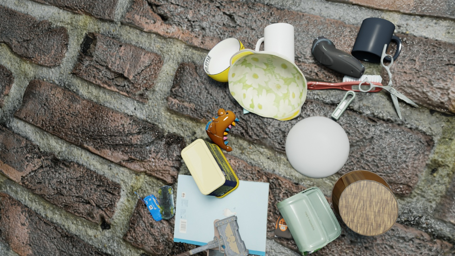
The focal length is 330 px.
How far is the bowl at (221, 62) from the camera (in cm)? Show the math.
Opposite edges: (233, 37), (212, 78)
Physical span across the view ≈ 11.8 cm
Span in pixels = √((233 - 212)² + (78 - 37)²) = 46 px
Depth = focal length · physical span / span in pixels = 330 · 11.8 / 46 = 84.7 cm
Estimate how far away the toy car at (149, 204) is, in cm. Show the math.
Opposite edges: (135, 191), (157, 221)
Physical span across the view ≈ 9.9 cm
Span in pixels = √((157 - 135)² + (221 - 191)²) = 37 px
Depth = focal length · physical span / span in pixels = 330 · 9.9 / 37 = 88.3 cm
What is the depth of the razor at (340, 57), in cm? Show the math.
Opposite edges: (312, 43), (361, 75)
Physical span across the view ≈ 13.8 cm
Span in pixels = √((361 - 312)² + (75 - 43)²) = 59 px
Depth = focal length · physical span / span in pixels = 330 · 13.8 / 59 = 77.2 cm
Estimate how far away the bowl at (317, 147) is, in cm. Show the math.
Opposite edges: (285, 146), (349, 146)
Physical span across the view ≈ 15.2 cm
Span in pixels = 349 - 285 = 64 px
Depth = focal length · physical span / span in pixels = 330 · 15.2 / 64 = 78.4 cm
